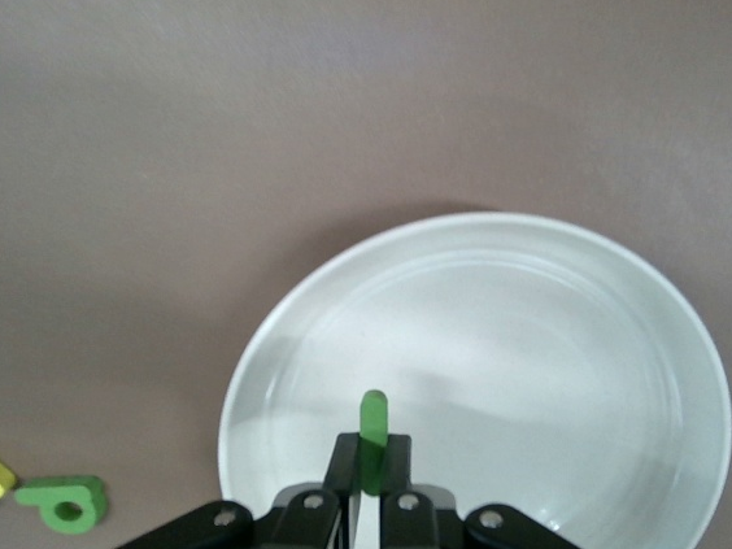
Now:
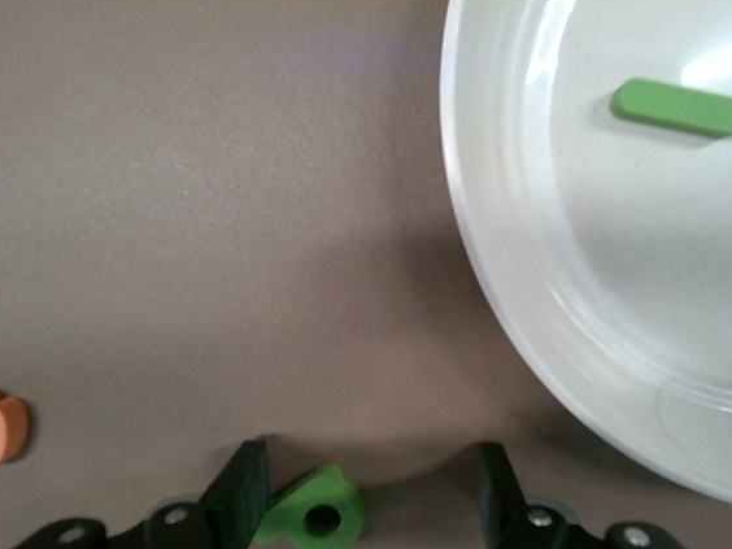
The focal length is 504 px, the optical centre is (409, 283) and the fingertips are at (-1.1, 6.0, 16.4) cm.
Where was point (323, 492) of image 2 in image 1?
[76, 496]
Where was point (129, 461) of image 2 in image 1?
out of view
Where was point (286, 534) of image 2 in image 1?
[39, 505]
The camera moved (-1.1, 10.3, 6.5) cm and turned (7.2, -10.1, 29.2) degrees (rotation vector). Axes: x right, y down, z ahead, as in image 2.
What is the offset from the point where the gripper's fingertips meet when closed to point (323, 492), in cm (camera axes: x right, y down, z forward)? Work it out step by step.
Same point in image 1: (76, 496)
Lens distortion: small
Without the rotation = (76, 496) rotated by (-7.2, 10.1, -29.2) degrees = (324, 671)
Shift in y = 671 − 492 = 179 px
Pixels from centre = 671 − 283 = 388 px
Depth = (focal length × move down − pixels from centre × move ahead) / shift = (504 × 10.3 − 388 × 6.5) / 179 = (5191.2 − 2522) / 179 = 2669.2 / 179 = 14.9 cm
Right of the camera = (x − centre x) × depth / focal length = (323 − 409) × 14.9 / 504 = -2.5 cm
Down from the camera = (y − centre y) × depth / focal length = (492 − 283) × 14.9 / 504 = 6.2 cm
Offset = (right, down, depth) − fingertips = (-2.5, 6.2, 14.9) − (-1.1, 6.0, 16.4) = (-1.4, 0.2, -1.5) cm
Between the fingers? yes
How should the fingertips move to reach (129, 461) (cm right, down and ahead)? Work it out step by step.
Same point in image 1: out of view, so can't triangulate
Depth by eye ≈ 15.6 cm
Right of the camera ≈ -8.8 cm
Down from the camera ≈ 5.6 cm
Offset = (right, down, depth) − fingertips = (-8.8, 5.6, 15.6) − (-1.1, 6.0, 16.4) = (-7.7, -0.4, -0.8) cm
Between the fingers? no
